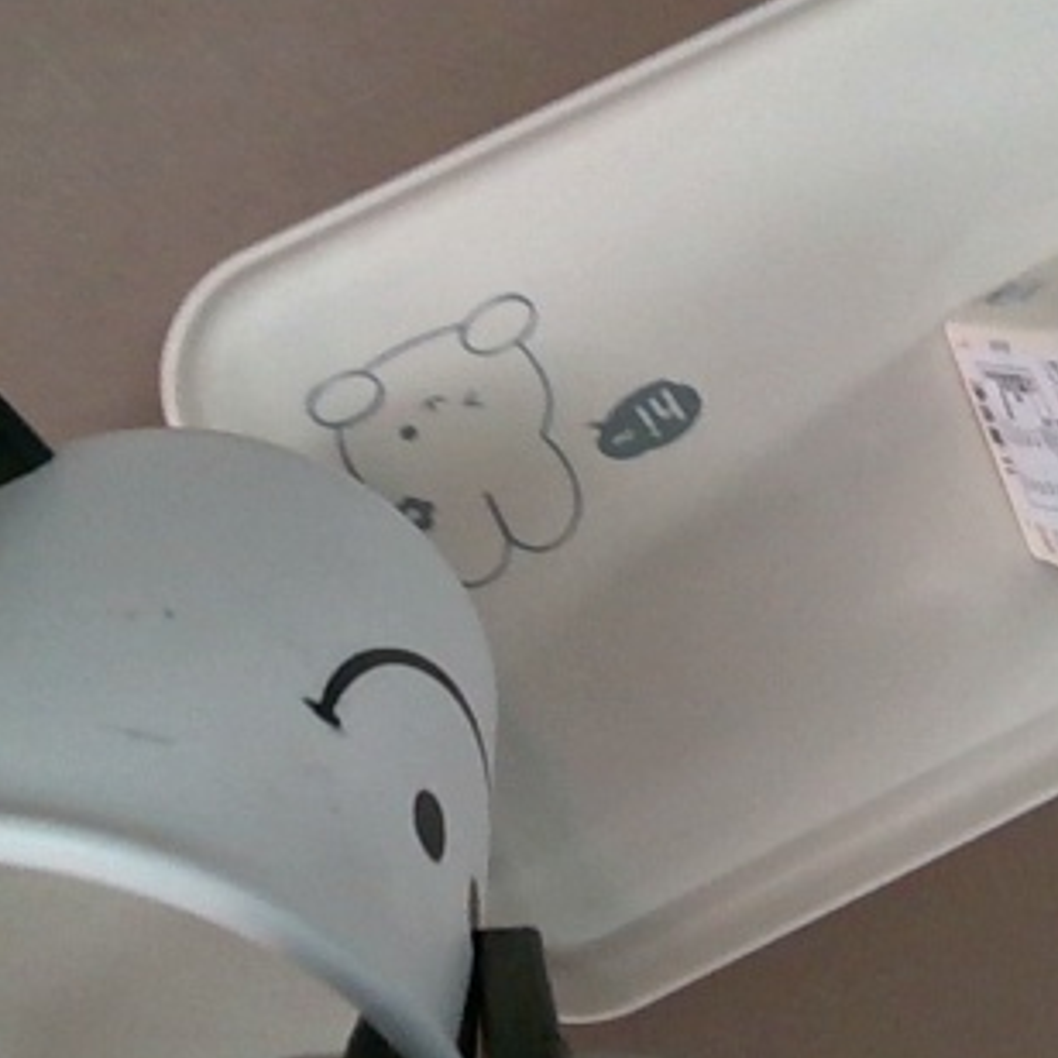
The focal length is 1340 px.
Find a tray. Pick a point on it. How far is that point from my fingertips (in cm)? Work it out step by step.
Where the fingertips would meet: at (473, 1002), depth ≈ 16.4 cm
Tray: at (626, 345), depth ≈ 33.1 cm
Forward = object depth − fingertip depth = 33.1 − 16.4 = 16.7 cm
Right of the fingertips ≈ 2.8 cm
Down from the fingertips ≈ -10.1 cm
Total distance = √(forward² + right² + down²) = √(16.7² + 2.8² + (-10.1)²) = 19.7 cm
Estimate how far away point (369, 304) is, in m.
0.32
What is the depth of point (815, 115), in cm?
32.7
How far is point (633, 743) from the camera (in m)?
0.35
